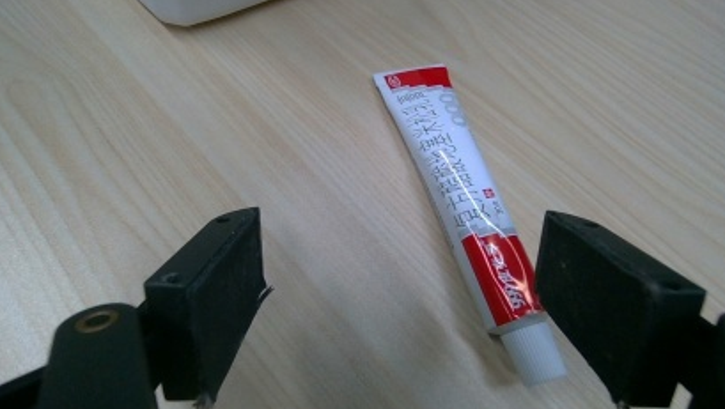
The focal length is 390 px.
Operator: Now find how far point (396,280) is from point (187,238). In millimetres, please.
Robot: ~73 millimetres.
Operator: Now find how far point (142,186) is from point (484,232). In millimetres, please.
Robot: ~120 millimetres.
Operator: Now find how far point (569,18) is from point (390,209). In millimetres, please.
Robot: ~182 millimetres.
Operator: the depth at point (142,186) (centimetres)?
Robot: ~13.5 centimetres.
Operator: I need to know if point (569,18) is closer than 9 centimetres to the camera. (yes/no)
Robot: No.
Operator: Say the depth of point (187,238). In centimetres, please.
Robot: ~12.9 centimetres.
